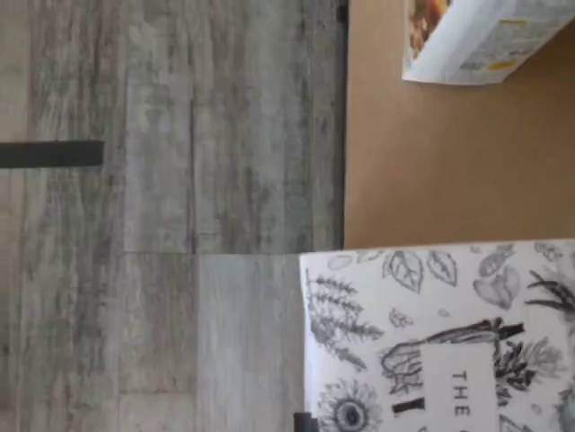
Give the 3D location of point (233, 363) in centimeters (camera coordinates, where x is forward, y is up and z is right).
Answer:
(38.2, -9.6, -4.4)

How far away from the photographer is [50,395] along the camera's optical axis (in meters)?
0.380

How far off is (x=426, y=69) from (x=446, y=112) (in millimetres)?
34

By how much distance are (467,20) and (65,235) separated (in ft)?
0.980

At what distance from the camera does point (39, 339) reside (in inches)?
15.08

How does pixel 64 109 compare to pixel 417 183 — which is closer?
pixel 417 183

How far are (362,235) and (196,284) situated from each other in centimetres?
13.5

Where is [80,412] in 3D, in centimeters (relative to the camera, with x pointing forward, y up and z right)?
(37.9, -12.9, -14.9)

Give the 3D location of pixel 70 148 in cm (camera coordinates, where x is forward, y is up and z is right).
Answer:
(39.2, 5.6, -16.2)

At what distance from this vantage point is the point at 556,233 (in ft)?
1.032

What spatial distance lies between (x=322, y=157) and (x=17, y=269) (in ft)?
0.759

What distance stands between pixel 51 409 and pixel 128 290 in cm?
9.7

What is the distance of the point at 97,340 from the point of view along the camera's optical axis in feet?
1.255

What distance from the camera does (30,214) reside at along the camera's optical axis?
1.277 feet

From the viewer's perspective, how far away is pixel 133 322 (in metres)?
0.383

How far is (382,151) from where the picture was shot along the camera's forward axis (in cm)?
31.8

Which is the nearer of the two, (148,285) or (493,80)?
(493,80)

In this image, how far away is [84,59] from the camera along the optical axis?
1.300 feet

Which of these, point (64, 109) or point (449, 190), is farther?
point (64, 109)

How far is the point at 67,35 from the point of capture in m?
0.398

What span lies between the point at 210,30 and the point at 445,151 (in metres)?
0.197
